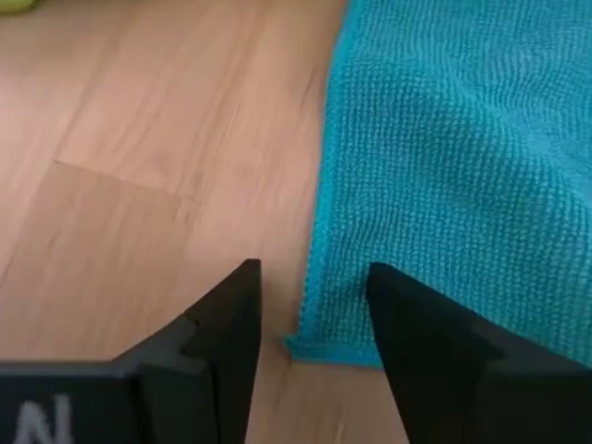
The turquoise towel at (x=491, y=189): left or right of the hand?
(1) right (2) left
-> (1) right
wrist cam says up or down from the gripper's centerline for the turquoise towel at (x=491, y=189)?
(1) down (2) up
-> (2) up
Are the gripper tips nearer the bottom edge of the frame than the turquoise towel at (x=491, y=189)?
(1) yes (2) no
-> (1) yes
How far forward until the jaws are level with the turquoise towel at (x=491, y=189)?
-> 0.8 cm
